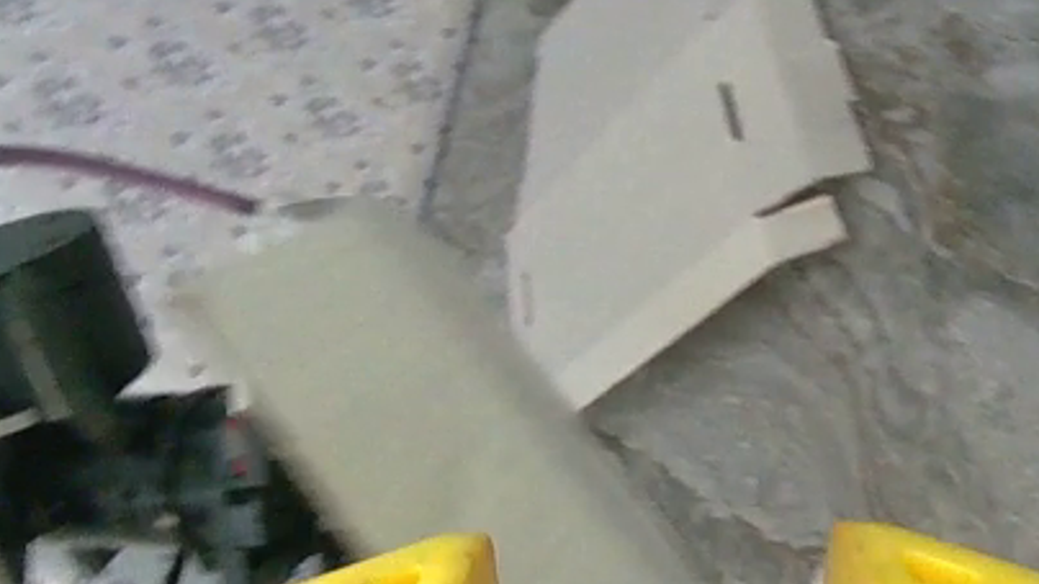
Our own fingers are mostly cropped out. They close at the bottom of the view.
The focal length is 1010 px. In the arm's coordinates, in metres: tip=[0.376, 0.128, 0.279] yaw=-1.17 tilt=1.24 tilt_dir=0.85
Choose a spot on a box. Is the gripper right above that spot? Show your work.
Box: pixel (466, 451)
Spot straight below the gripper: below the image
Offset right in the image ≈ -0.028 m
Offset up in the image ≈ 0.018 m
Image right, in the arm's axes = (cos(yaw), sin(yaw)) = (cos(-1.17), sin(-1.17)) = (0.390, -0.921)
Image up, in the arm's axes = (-sin(yaw), cos(yaw)) = (0.921, 0.390)
Move = offset right × image right + offset up × image up = -0.028 × (0.390, -0.921) + 0.018 × (0.921, 0.390) = (0.006, 0.033) m
Goal = tip + move = (0.376, 0.128) + (0.006, 0.033) = (0.382, 0.161) m
Distance to move = √(0.006² + 0.033²) = 0.034 m
Lined up (within 0.02 m)? 0.034 ≥ 0.02, so no
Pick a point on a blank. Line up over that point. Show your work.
Blank: pixel (677, 168)
Spot straight below the gripper: below the image
Offset right in the image ≈ -0.258 m
Offset up in the image ≈ 0.280 m
Image right, in the arm's axes = (cos(yaw), sin(yaw)) = (cos(-1.17), sin(-1.17)) = (0.390, -0.921)
Image up, in the arm's axes = (-sin(yaw), cos(yaw)) = (0.921, 0.390)
Move = offset right × image right + offset up × image up = -0.258 × (0.390, -0.921) + 0.280 × (0.921, 0.390) = (0.157, 0.347) m
Goal = tip + move = (0.376, 0.128) + (0.157, 0.347) = (0.533, 0.475) m
Distance to move = √(0.157² + 0.347²) = 0.381 m
Already lined up (within 0.02 m)? 0.381 ≥ 0.02, so no
